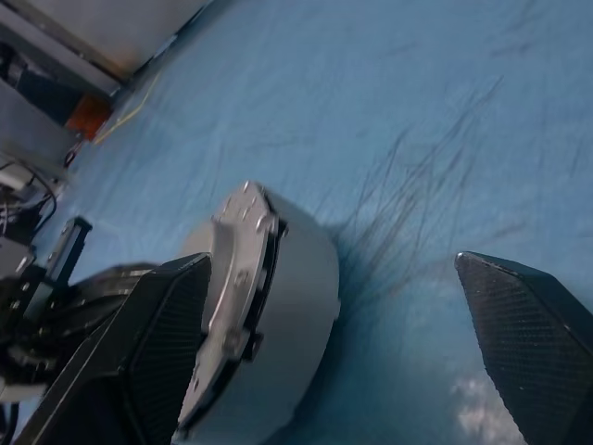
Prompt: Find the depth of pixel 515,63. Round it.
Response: 14 cm

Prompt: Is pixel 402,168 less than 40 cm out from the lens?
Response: yes

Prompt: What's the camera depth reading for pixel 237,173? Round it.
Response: 27 cm

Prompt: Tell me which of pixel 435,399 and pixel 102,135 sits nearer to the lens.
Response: pixel 435,399

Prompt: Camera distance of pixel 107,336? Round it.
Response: 6 cm

